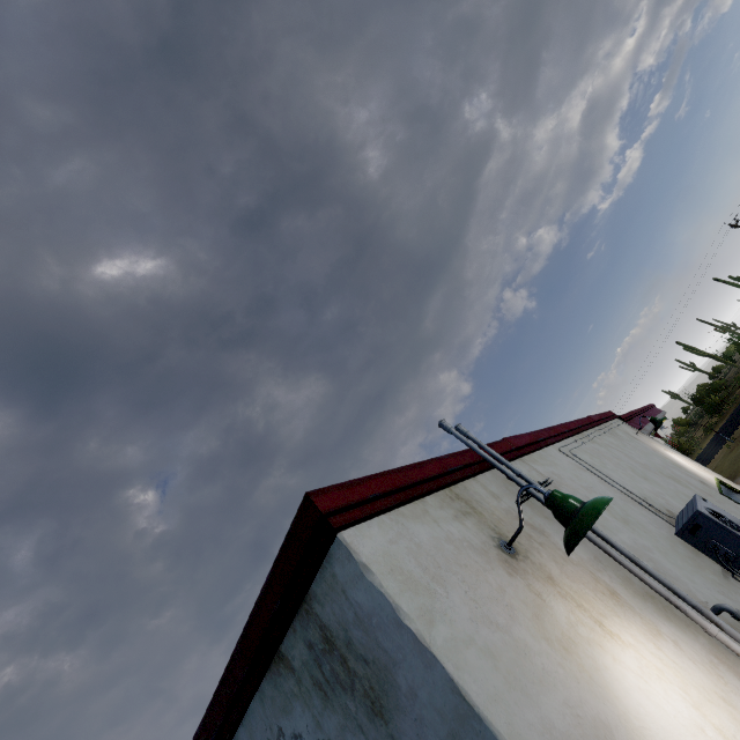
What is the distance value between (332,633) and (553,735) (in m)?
1.10

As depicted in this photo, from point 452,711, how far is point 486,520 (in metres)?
1.37

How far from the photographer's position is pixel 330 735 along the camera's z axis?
203cm

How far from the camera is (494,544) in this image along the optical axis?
8.46 feet

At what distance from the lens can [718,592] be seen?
3.34m

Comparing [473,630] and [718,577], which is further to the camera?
[718,577]

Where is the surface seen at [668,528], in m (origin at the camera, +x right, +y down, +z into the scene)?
(3.44, 1.83, 4.26)

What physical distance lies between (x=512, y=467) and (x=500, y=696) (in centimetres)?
227

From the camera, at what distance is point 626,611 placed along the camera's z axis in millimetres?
2518

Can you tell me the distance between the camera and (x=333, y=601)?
2057 mm

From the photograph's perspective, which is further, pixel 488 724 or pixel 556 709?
pixel 556 709

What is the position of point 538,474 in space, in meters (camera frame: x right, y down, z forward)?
(1.86, 1.16, 4.09)

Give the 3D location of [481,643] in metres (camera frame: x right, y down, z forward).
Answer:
(0.54, 1.33, 1.80)

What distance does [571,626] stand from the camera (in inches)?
85.4

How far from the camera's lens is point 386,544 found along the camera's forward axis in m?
2.14

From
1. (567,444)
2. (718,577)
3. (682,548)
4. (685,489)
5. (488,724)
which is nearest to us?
(488,724)

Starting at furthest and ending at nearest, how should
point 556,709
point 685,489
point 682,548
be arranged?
point 685,489
point 682,548
point 556,709

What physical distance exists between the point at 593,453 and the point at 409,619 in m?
5.32

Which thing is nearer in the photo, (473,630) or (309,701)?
(473,630)

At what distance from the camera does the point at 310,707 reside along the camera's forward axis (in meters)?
2.14

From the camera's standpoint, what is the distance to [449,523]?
2576 millimetres

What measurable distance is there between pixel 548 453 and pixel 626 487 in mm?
1195

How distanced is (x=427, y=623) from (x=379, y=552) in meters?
0.41
